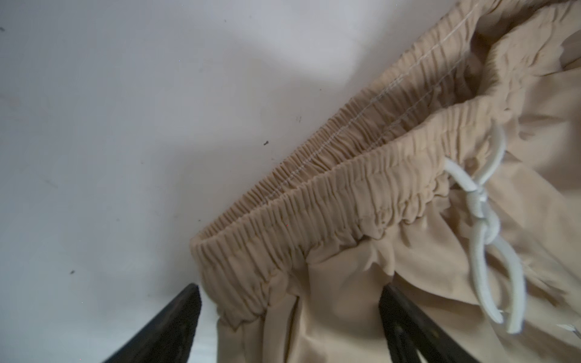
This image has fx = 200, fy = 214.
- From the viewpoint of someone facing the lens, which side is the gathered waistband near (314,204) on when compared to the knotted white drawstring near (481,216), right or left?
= right
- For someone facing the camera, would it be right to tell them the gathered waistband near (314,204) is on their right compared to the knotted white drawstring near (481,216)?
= yes
